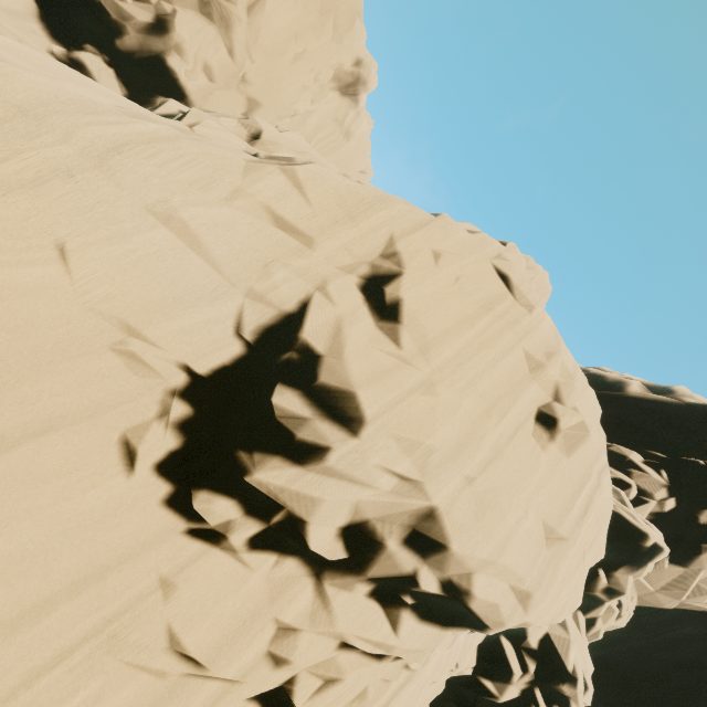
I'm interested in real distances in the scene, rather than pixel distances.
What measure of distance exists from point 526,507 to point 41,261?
1060 cm

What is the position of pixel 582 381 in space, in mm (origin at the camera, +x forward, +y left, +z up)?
(11125, -7214, -887)

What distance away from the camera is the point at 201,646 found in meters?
6.03

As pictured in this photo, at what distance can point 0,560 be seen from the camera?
4.85 metres

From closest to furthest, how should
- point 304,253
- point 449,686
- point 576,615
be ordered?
1. point 304,253
2. point 449,686
3. point 576,615

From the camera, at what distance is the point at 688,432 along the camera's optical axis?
21.4m

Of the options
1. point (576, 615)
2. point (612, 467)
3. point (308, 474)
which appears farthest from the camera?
point (612, 467)

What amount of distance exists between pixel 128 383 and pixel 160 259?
2448mm

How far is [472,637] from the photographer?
12.5 metres

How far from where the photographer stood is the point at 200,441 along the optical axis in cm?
687

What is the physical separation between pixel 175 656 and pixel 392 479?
4.69 metres

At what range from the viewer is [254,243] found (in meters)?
7.48

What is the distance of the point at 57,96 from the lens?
5.62m

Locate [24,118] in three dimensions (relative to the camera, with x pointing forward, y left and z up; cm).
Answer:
(548, 510, 364)

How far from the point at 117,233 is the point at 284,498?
562cm

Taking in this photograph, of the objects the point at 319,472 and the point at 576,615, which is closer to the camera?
the point at 319,472

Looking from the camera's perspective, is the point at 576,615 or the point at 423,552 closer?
the point at 423,552

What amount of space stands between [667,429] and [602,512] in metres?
17.0

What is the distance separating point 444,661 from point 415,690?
971 millimetres

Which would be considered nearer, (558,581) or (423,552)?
(423,552)

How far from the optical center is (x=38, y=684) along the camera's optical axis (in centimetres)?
500

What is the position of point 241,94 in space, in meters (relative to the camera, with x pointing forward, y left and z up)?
(24.38, 7.73, 17.86)

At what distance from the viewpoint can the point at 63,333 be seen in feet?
19.6
